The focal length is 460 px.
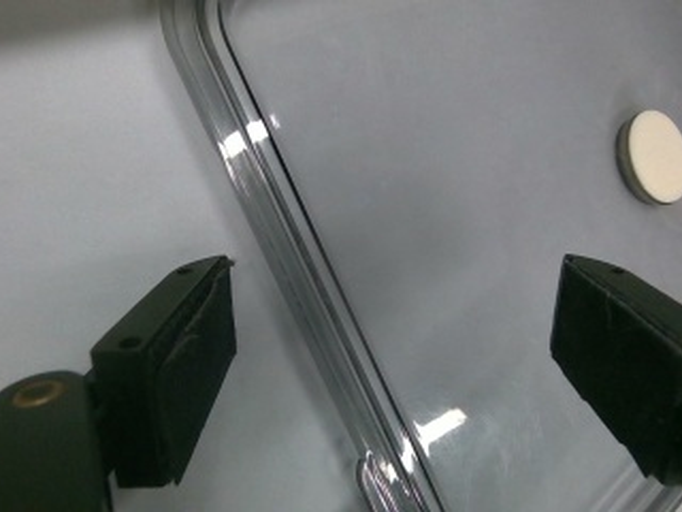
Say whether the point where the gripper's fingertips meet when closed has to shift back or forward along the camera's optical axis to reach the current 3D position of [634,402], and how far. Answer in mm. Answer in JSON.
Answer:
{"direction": "back", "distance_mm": 44}

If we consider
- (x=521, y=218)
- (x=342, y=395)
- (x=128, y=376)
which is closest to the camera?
(x=128, y=376)

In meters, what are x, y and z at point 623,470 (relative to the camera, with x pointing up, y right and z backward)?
(-0.070, 0.092, -0.148)

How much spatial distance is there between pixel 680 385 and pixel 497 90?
0.11m

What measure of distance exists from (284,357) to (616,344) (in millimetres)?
67

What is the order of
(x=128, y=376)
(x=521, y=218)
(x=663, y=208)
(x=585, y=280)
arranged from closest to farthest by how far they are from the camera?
(x=128, y=376) < (x=585, y=280) < (x=521, y=218) < (x=663, y=208)

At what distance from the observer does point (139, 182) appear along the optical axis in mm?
97

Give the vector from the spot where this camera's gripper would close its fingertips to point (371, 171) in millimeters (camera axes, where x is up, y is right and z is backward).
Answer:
(30, -4, -8)

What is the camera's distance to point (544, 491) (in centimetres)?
13.3

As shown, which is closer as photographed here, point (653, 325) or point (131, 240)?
point (653, 325)

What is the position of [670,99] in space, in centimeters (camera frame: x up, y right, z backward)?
(6.4, 13.4, -18.4)

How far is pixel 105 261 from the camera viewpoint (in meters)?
0.09

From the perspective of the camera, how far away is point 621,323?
0.238 feet

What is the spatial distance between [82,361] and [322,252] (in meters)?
0.06

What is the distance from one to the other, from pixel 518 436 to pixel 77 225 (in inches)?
4.92

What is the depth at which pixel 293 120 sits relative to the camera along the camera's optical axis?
0.11 meters

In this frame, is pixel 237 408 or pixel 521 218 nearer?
pixel 237 408

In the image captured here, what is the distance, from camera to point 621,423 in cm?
7.3

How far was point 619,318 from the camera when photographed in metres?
0.07

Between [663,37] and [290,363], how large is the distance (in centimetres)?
20.2

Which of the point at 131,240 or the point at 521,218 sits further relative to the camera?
the point at 521,218

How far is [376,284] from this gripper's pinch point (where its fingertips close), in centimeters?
0.5

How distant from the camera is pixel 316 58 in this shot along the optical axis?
118mm

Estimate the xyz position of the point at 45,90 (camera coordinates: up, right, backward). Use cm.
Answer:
(3.3, -5.8, -9.2)

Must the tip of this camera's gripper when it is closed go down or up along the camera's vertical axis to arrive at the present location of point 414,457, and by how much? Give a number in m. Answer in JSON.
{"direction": "down", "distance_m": 0.044}

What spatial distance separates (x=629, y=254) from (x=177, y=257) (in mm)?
151

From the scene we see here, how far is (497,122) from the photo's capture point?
0.14 m
